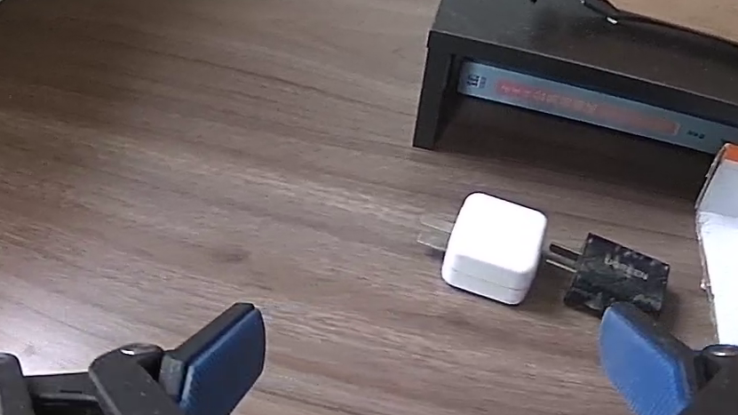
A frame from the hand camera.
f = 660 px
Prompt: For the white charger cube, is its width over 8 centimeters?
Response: no

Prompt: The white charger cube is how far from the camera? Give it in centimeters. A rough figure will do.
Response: 29

